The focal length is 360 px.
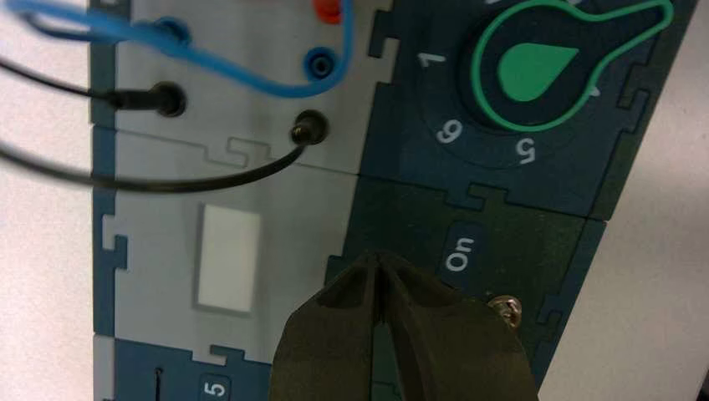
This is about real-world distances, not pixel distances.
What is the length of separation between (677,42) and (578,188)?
6.3 centimetres

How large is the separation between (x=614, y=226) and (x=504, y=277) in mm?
64

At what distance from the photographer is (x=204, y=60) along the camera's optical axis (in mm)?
136

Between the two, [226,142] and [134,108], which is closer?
[134,108]

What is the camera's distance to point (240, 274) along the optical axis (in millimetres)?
162

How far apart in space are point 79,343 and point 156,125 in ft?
0.755

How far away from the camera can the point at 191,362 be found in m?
0.174

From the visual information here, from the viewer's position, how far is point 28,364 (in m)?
0.278

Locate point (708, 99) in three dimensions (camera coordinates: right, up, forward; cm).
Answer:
(14.4, 4.2, 14.6)

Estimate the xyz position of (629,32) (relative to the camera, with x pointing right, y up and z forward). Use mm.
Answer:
(88, 54, 114)

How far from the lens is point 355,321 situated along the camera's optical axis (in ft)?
0.271

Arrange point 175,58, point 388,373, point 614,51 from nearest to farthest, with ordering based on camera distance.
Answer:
point 614,51, point 175,58, point 388,373

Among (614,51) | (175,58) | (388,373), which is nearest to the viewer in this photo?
(614,51)

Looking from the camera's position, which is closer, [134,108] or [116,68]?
[134,108]

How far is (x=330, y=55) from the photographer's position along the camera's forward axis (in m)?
0.134

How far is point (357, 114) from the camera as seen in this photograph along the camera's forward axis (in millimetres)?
141

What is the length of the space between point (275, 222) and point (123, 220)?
66mm

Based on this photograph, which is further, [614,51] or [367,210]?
[367,210]

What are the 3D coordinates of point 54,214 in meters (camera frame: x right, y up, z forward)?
(-0.204, -0.008, 0.245)

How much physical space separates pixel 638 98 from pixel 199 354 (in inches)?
8.63

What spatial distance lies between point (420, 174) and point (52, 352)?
31.5 centimetres

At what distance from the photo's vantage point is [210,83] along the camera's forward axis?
13.9 cm

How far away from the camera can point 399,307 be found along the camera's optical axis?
0.104 meters
